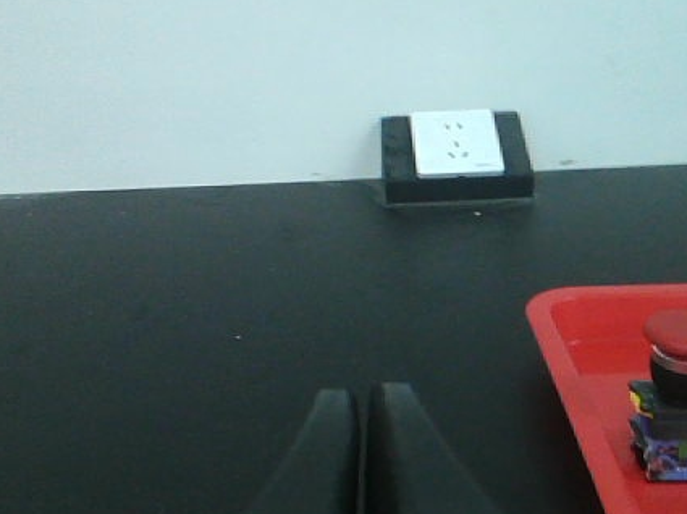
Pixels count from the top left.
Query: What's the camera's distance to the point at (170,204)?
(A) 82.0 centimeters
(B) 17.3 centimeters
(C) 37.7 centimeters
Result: (A) 82.0 centimeters
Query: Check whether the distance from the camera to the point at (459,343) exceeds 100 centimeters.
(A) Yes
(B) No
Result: (B) No
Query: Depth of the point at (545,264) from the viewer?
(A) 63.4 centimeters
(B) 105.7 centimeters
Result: (A) 63.4 centimeters
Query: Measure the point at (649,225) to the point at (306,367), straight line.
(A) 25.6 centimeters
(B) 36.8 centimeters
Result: (B) 36.8 centimeters
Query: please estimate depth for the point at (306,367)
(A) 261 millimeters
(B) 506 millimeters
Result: (B) 506 millimeters
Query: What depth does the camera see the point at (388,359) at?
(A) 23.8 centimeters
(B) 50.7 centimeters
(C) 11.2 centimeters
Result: (B) 50.7 centimeters
